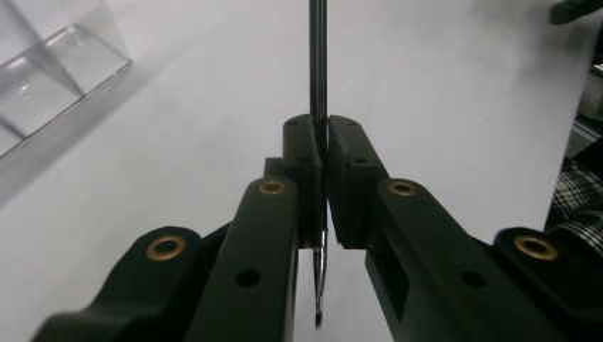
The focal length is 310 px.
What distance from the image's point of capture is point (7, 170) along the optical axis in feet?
0.583

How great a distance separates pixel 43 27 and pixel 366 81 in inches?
9.40

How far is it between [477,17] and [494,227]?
21.7cm

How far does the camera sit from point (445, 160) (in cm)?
22.8

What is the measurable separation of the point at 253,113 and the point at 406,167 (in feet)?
0.377

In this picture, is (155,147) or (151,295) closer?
(151,295)

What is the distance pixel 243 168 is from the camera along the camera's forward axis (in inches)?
7.92

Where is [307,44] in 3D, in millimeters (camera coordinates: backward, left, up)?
(-254, -5, 104)

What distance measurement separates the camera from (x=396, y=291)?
0.073 meters

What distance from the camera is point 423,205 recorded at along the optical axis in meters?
0.072

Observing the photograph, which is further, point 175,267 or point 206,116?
point 206,116

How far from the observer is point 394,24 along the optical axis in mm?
280

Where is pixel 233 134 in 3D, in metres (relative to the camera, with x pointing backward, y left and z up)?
(-0.210, 0.046, 0.025)

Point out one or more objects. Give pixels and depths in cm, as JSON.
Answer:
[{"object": "pen", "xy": [317, 64], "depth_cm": 10.0}]

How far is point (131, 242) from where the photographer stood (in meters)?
0.172

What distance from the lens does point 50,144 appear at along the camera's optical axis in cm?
18.8

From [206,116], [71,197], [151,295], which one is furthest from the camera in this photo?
[206,116]

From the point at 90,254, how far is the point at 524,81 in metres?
0.360
